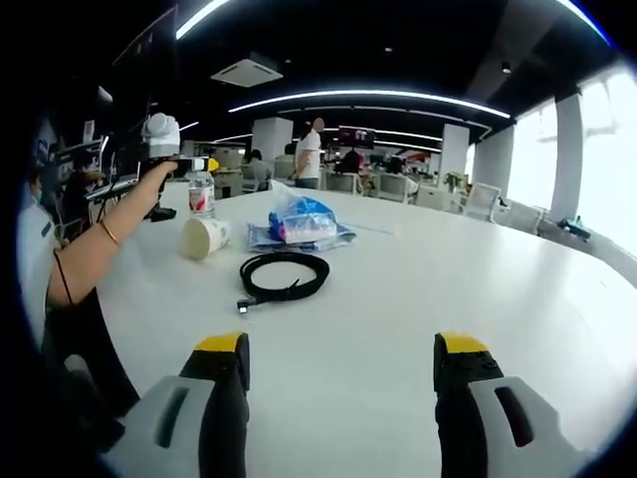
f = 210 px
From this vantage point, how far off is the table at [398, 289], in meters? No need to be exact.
0.29 meters

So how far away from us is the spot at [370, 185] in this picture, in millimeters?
3055 millimeters

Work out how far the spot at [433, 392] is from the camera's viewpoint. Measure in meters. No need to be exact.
0.13 meters

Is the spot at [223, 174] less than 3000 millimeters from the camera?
No

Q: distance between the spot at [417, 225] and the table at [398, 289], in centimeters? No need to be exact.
42 centimeters

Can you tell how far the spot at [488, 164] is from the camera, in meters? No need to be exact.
4.25 meters

